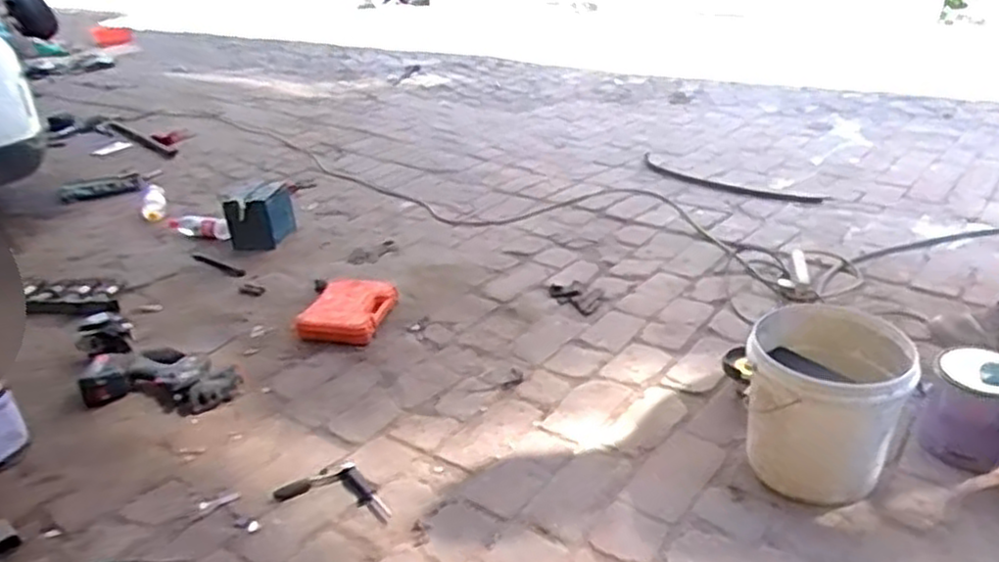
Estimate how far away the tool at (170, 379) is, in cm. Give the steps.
Edge pixels: (79, 375), (240, 385)
True span across the line of sight ≈ 37.0 cm
Apparent span = √((240 − 79)² + (385 − 375)²) = 161 px
Focal length ≈ 750 px
Depth = focal length × true span / apparent span = 750 × 37.0 / 161 = 172.4 cm
